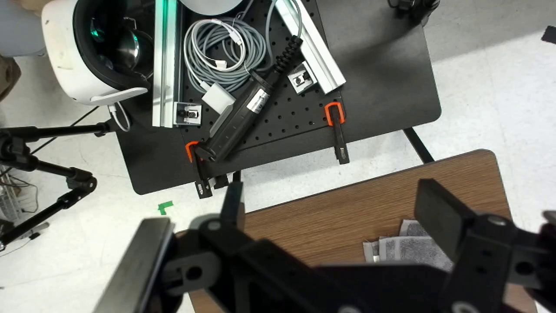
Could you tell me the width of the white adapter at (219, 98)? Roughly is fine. Approximately 45 millimetres.
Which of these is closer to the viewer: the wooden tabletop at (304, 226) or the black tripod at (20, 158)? The black tripod.
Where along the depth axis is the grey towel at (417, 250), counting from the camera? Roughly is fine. Approximately 584 millimetres.
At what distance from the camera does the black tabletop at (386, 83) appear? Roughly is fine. Approximately 564 millimetres.
